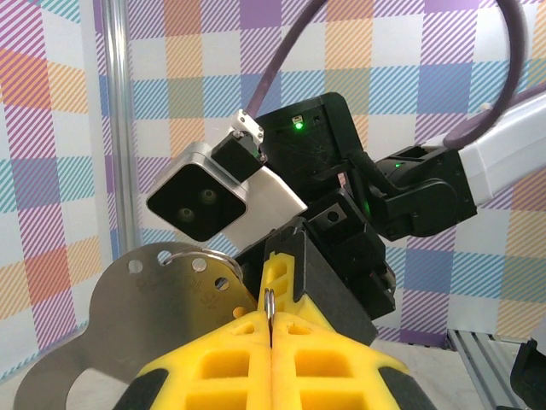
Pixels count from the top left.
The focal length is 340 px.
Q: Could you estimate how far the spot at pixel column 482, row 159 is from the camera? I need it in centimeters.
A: about 24.7 cm
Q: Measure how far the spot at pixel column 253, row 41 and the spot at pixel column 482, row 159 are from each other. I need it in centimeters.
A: about 57.1 cm
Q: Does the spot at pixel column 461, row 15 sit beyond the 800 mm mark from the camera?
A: no
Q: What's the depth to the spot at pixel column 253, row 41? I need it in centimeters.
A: about 69.1 cm
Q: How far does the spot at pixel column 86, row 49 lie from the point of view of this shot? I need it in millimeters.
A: about 699 mm
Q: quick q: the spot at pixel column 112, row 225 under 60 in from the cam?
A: yes
